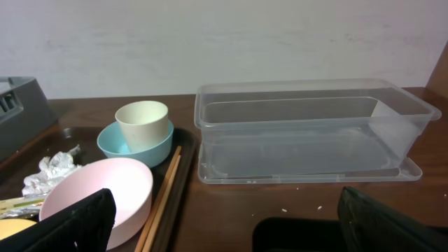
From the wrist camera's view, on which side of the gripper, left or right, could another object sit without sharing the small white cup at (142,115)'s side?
right
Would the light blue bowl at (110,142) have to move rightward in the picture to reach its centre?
yes
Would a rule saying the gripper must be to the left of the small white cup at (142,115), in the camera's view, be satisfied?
no
